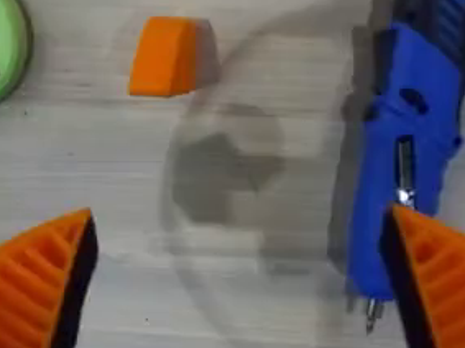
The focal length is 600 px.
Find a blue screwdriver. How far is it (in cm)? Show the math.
Pixel: (421, 76)
Opposite edges: (368, 107), (459, 121)
Size in the image = √((459 − 368)² + (121 − 107)²) = 92 px
True size ≈ 4.8 cm
Distance = focal length × true size / size in the image = 600 × 4.8 / 92 = 31.3 cm
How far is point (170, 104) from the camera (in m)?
0.36
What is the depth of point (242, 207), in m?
0.37
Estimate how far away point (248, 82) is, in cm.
35.8
